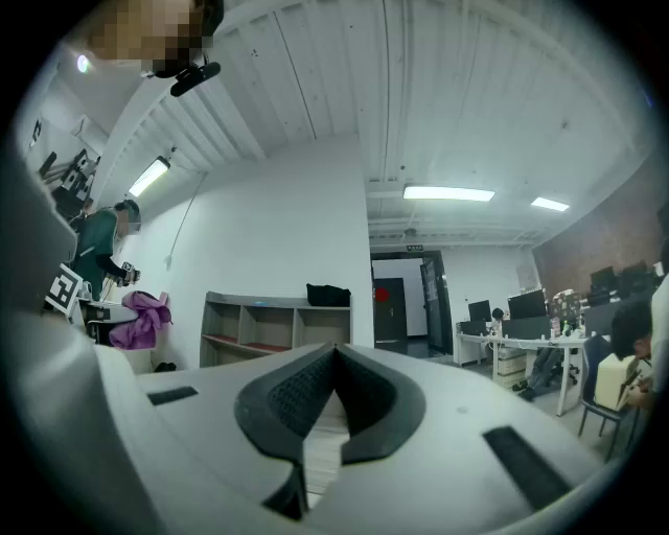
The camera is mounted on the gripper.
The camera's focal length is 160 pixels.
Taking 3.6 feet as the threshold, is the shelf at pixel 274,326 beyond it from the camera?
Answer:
No
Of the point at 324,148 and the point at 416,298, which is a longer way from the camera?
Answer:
The point at 416,298
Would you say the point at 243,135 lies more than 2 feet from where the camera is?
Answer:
Yes
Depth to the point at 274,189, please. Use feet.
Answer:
Approx. 3.9 feet
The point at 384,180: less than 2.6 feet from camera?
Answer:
No
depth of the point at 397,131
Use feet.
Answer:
Approx. 4.1 feet
